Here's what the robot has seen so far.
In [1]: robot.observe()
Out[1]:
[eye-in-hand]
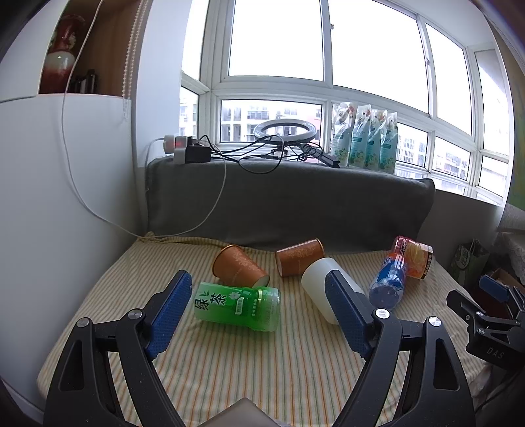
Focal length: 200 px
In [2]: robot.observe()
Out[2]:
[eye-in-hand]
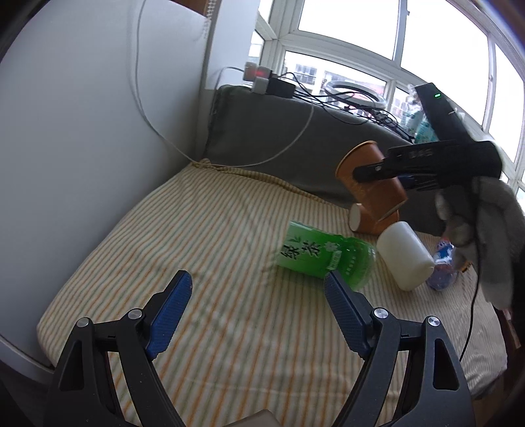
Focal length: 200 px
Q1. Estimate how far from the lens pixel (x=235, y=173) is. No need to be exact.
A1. 0.46 m

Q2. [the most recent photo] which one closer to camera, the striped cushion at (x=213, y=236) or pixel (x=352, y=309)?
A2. pixel (x=352, y=309)

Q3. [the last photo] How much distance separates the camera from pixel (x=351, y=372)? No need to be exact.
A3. 0.14 m

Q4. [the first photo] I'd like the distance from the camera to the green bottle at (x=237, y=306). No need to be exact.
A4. 0.25 m

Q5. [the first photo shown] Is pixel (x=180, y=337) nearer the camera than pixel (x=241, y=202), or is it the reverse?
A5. pixel (x=180, y=337)

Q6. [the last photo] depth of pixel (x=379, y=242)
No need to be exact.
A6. 0.29 m

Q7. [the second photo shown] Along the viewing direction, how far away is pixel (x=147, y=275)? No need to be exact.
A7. 0.20 m

